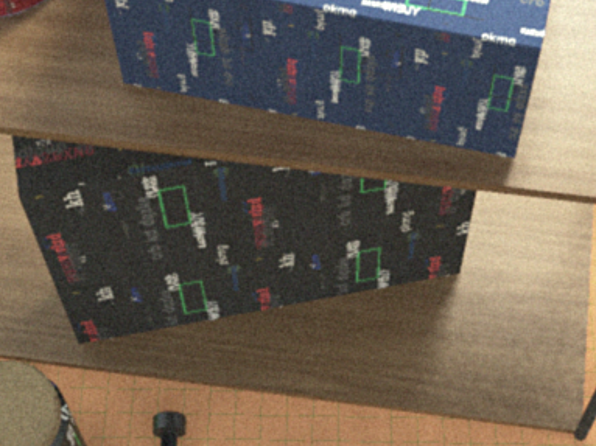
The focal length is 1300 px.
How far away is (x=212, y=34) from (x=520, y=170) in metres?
0.159

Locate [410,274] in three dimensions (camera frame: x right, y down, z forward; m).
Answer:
(0.079, 0.036, 0.914)

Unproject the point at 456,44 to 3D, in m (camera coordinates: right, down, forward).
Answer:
(0.068, -0.077, 0.561)

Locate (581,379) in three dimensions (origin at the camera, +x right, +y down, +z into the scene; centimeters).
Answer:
(19.4, 10.8, 88.8)

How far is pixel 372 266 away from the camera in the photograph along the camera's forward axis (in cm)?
89.2

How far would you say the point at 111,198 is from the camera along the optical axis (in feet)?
2.466

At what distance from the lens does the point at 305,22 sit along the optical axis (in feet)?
1.880

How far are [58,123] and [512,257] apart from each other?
408 mm

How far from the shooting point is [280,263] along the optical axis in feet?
2.828

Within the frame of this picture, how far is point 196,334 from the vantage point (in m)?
0.910

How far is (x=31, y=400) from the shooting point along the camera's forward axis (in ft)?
2.503

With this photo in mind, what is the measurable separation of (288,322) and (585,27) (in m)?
0.338

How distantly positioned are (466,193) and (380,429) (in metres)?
0.175

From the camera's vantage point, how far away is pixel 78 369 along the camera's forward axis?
90.6cm

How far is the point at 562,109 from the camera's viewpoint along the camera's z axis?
0.639m

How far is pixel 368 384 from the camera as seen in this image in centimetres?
88.9
